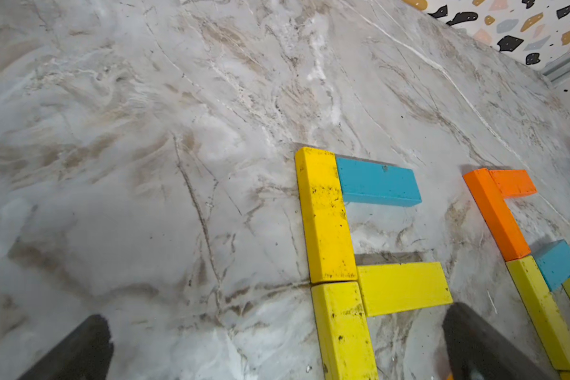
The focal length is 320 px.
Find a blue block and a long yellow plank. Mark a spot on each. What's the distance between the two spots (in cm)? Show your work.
Blue block: at (373, 183), depth ≈ 26.2 cm
Long yellow plank: at (348, 358), depth ≈ 18.6 cm
Difference in the image plane ≈ 9.5 cm
Depth difference = 26.2 − 18.6 = 7.6 cm
Total distance = √(difference in the image plane² + depth difference²) = √(9.5² + 7.6²) = 12.2 cm
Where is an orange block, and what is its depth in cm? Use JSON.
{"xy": [482, 185], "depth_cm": 34.0}
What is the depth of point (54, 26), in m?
0.206
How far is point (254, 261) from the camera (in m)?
0.201
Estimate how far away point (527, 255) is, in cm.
32.4
